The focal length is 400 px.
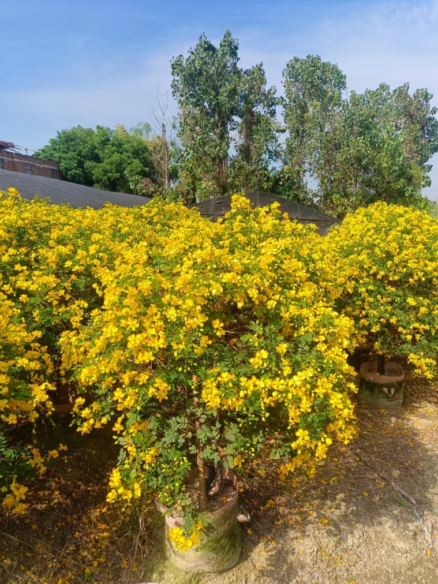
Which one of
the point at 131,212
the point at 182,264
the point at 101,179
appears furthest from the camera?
the point at 101,179

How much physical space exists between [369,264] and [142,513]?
11.9 ft

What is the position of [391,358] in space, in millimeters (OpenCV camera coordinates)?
(2666, 1029, 6223)

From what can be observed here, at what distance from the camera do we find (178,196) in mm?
18400

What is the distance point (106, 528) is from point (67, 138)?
28.5 metres

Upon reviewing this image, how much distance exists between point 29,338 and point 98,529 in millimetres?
1703

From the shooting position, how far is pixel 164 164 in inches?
881

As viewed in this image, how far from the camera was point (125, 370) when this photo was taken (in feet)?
8.32

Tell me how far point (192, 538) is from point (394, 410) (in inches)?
157

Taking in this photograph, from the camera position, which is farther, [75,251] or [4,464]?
[75,251]

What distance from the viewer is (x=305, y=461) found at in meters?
2.96

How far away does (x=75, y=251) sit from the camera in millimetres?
3998

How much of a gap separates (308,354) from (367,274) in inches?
118

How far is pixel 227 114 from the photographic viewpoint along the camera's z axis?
17079 millimetres

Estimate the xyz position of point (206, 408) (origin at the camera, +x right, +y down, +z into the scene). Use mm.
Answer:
(-81, 748, 2572)

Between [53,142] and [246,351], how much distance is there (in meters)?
29.4

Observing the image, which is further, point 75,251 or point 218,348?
point 75,251

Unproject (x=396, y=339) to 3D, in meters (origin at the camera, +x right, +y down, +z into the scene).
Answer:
(2.28, 0.60, 5.16)

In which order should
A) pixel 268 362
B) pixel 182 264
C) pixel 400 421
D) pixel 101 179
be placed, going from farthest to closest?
pixel 101 179 > pixel 400 421 > pixel 182 264 > pixel 268 362

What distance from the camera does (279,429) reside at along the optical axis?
109 inches

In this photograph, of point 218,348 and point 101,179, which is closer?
point 218,348

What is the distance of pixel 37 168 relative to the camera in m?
26.7

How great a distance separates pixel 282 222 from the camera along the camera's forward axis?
162 inches
